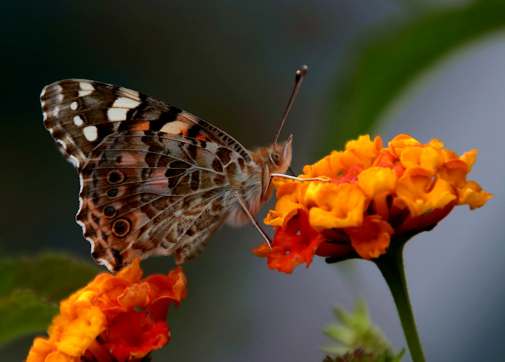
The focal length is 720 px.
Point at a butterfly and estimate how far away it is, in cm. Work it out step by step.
Position in the image: (155, 172)
Opposite edges: (44, 125), (258, 208)
Size in pixels = √((258 - 44)² + (208 - 125)²) = 230 px
Real size ≈ 3.1 cm
Depth = focal length · real size / size in pixels = 720 · 3.1 / 230 = 9.7 cm
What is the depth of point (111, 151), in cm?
9.7
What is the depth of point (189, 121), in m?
0.098
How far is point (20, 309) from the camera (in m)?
0.073
